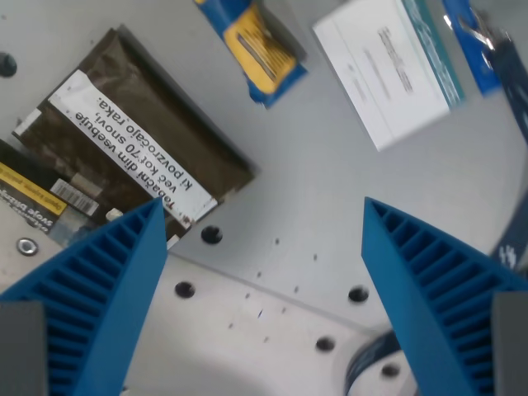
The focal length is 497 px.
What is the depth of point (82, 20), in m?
0.347
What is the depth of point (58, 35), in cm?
35.1
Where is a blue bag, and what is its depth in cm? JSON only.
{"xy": [256, 51], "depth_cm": 32.4}
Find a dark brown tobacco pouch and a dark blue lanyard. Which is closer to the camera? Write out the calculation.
Dark brown tobacco pouch: pixel (140, 156), depth ≈ 38.5 cm
Dark blue lanyard: pixel (487, 37), depth ≈ 34.5 cm
Comparison: 34.5 < 38.5
Answer: dark blue lanyard
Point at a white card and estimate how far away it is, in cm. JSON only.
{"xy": [392, 69], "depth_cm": 35.9}
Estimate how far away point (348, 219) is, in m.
0.409
